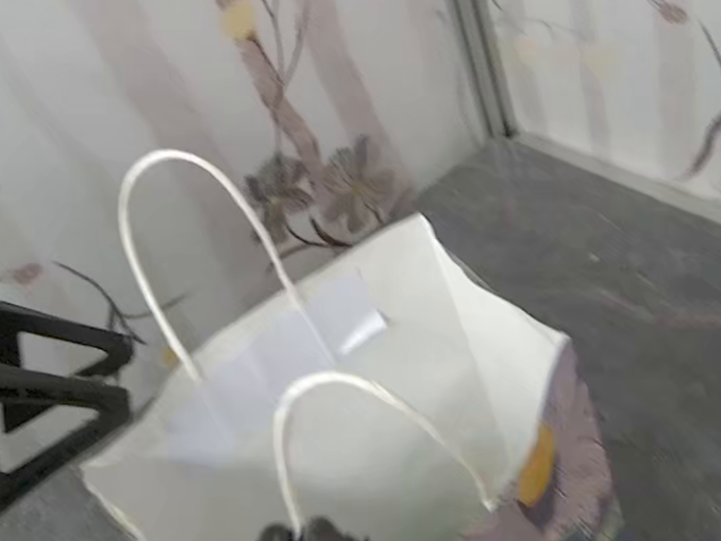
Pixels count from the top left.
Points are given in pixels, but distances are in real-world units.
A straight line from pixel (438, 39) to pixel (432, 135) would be 113 mm long.
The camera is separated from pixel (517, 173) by 819 mm.
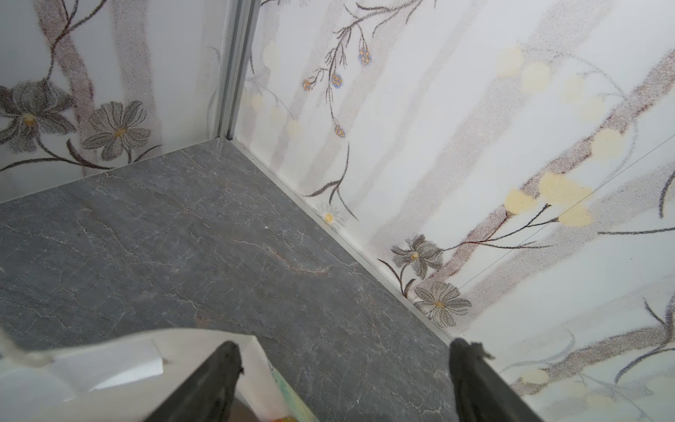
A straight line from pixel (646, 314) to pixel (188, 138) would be 848 mm long.
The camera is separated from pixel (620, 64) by 295 mm.
